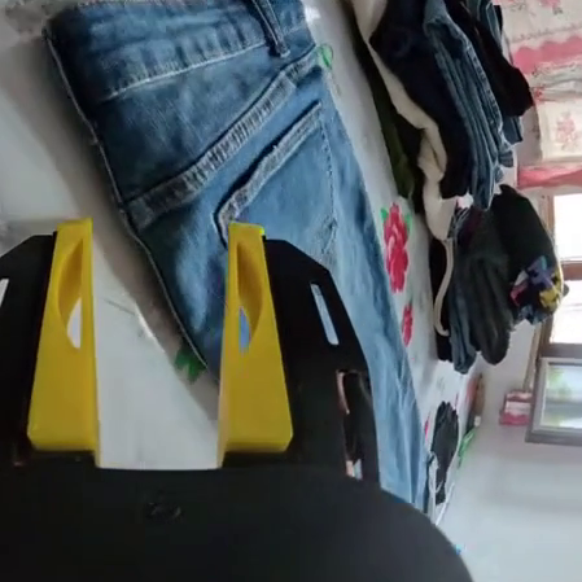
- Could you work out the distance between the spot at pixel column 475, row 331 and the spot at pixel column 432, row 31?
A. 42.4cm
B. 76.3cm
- B
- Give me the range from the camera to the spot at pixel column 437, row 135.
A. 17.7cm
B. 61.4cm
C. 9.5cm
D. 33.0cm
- B
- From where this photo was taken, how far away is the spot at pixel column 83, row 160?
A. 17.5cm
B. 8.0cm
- A
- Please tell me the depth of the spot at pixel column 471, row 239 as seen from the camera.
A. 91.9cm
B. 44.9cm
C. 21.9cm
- A
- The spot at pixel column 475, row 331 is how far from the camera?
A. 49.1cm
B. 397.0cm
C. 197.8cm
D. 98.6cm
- D
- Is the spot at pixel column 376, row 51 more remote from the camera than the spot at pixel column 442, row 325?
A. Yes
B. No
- B
